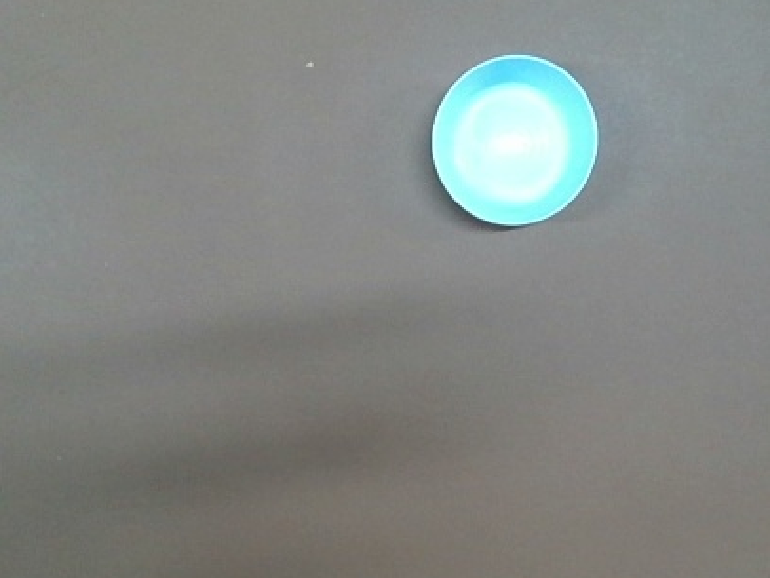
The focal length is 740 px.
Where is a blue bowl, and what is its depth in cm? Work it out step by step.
Location: (514, 143)
Endpoints: (514, 56), (514, 227)
Size in pixels = 227 - 56 = 171 px
True size ≈ 12.5 cm
Distance = focal length · true size / size in pixels = 740 · 12.5 / 171 = 54.1 cm
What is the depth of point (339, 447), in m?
0.628
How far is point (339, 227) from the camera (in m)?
0.589
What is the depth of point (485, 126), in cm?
56.2
